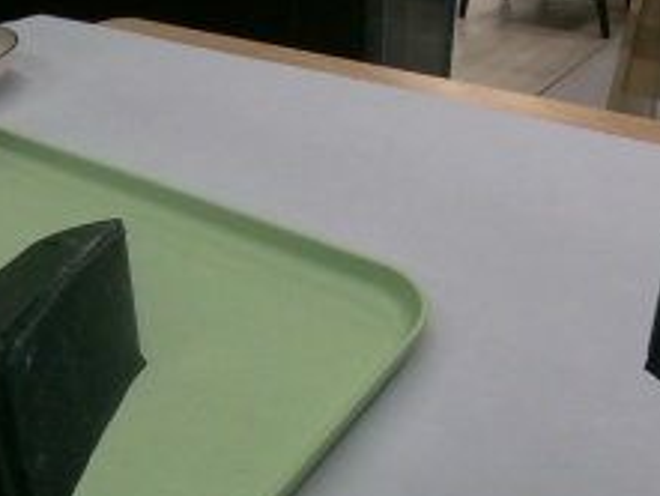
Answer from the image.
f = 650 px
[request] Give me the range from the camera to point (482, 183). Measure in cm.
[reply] around 37.4 centimeters
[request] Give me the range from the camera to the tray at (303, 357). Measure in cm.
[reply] around 24.4 centimeters
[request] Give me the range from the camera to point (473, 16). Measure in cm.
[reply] around 366.4 centimeters
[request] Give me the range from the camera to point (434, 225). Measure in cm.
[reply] around 33.3 centimeters
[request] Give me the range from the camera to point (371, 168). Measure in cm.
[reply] around 39.0 centimeters
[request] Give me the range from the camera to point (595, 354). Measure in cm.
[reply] around 24.7 centimeters
